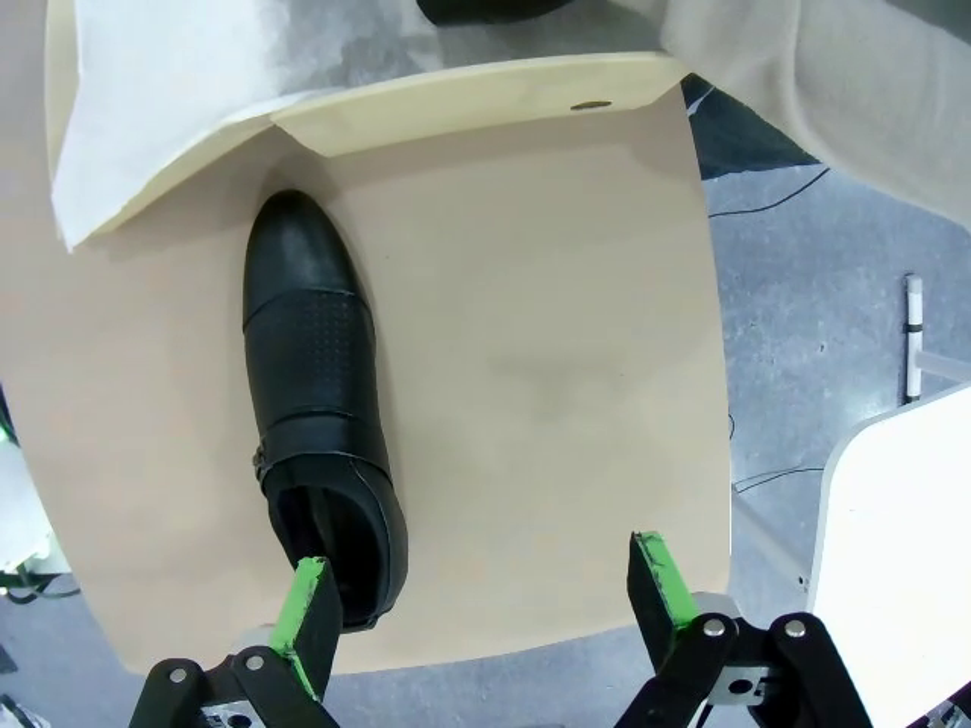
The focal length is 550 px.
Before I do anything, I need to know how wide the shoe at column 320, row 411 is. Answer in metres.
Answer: 0.073
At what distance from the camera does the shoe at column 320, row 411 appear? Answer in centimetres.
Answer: 28.9
